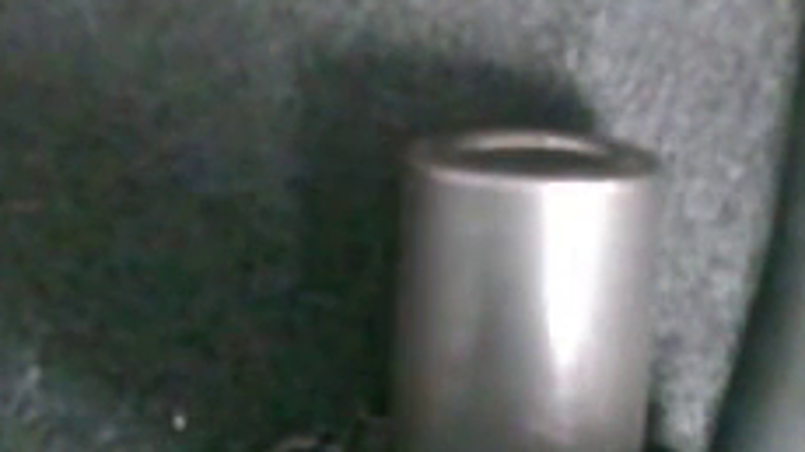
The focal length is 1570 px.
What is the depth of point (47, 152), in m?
0.172
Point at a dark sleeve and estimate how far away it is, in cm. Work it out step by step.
Position in the image: (512, 394)
Edges: (389, 390), (648, 405)
Apparent span = √((648 − 389)² + (405 − 390)²) = 259 px
Physical span ≈ 2.2 cm
Distance from the camera = focal length × physical span ÷ apparent span = 1570 × 2.2 ÷ 259 = 13.3 cm
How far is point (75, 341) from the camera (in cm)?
17.6
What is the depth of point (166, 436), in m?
0.178
